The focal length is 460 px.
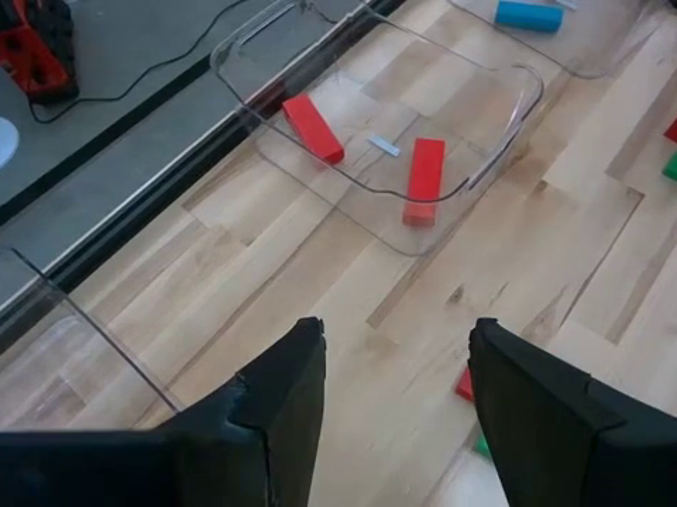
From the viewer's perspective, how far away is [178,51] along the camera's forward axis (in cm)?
184.1

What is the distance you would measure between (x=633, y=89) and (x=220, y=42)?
5.629 feet

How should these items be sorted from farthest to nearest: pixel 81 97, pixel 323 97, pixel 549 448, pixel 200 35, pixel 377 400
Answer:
1. pixel 200 35
2. pixel 81 97
3. pixel 323 97
4. pixel 377 400
5. pixel 549 448

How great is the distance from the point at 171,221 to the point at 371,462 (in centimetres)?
28.8

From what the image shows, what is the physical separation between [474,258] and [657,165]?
214 millimetres

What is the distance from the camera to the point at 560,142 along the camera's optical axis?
1.497 ft

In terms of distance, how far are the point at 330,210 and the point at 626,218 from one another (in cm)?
27.6

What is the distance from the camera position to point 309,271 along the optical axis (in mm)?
413

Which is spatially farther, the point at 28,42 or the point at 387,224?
the point at 28,42

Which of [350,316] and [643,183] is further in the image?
[643,183]

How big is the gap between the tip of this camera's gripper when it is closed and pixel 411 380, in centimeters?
26.8

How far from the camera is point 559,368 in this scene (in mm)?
76

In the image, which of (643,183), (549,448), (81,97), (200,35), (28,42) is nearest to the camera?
(549,448)

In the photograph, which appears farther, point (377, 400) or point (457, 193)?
point (457, 193)

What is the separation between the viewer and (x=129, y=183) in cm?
155.6

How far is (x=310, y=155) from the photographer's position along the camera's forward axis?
1.545ft

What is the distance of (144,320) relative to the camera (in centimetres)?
40.5

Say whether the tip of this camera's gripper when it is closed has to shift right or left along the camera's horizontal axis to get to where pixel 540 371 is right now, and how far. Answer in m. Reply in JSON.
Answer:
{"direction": "right", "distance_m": 0.019}

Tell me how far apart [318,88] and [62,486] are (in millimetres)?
522

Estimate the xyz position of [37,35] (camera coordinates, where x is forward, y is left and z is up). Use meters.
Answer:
(1.523, 0.982, 0.711)

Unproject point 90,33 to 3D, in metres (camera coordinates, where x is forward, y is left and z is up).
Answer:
(1.932, 1.028, 0.918)

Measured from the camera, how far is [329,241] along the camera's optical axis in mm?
426

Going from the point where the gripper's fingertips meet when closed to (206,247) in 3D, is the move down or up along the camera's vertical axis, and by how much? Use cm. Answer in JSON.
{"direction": "up", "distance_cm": 2.6}

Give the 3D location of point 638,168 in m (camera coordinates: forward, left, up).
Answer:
(0.435, -0.295, 0.084)

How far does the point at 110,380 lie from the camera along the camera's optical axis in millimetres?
382

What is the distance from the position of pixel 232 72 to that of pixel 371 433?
0.390m

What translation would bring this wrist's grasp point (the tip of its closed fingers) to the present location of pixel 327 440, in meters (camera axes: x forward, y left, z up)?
(0.237, 0.022, -0.122)
